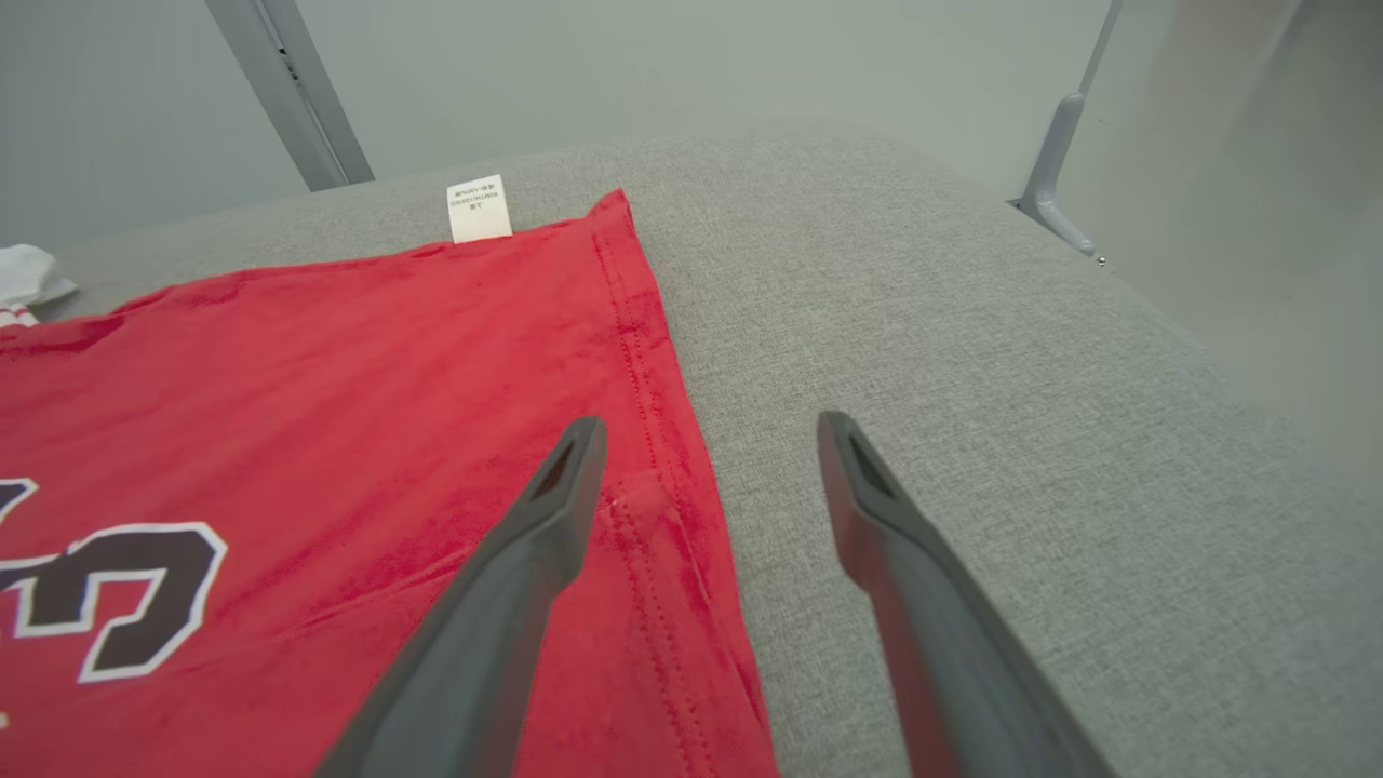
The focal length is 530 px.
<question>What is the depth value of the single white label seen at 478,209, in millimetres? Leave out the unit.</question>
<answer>246</answer>
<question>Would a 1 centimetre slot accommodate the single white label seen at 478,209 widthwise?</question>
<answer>no</answer>
